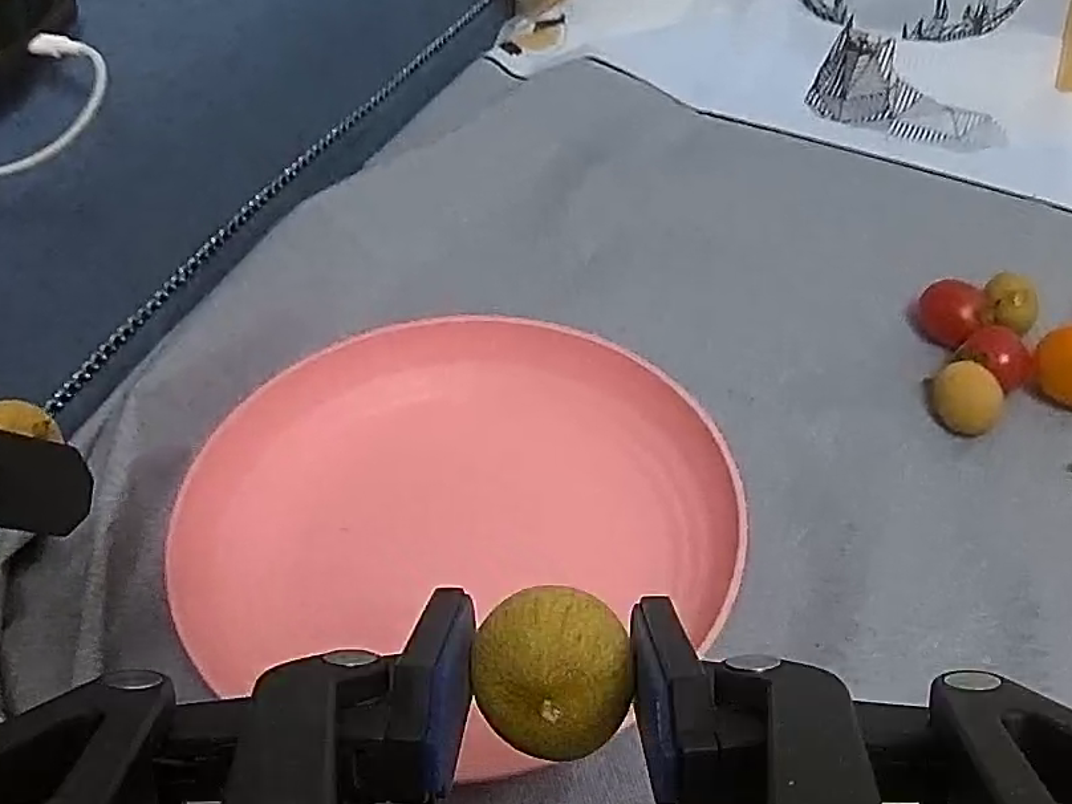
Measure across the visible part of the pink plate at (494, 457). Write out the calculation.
Physical size ~ 20.1 cm
Opposite edges: (172, 521), (737, 468)
Size in pixels = sqrt((737 - 172)**2 + (521 - 468)**2) = 567 px
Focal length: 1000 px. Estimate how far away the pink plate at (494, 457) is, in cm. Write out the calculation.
Distance from the camera = focal length * physical size / size in pixels = 1000 * 20.1 / 567 = 35.4 cm
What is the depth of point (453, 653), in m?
0.117
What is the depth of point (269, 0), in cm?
44.3
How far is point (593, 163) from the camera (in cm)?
52.1
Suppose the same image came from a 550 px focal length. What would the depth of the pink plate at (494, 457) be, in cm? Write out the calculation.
Distance from the camera = focal length * physical size / size in pixels = 550 * 20.1 / 567 = 19.5 cm
